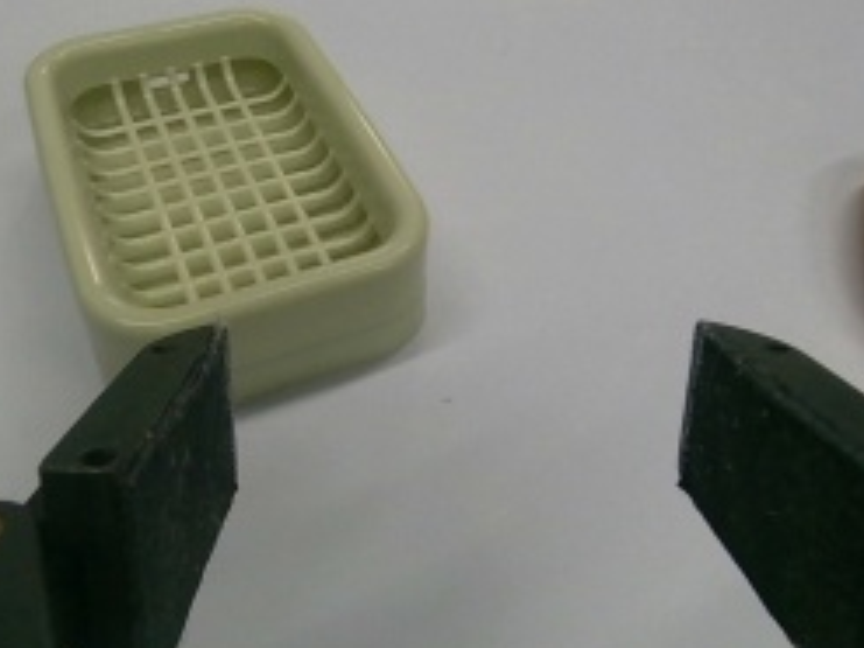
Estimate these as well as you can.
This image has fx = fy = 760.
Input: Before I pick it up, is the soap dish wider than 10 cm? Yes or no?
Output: no
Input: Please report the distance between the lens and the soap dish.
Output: 20.7 cm
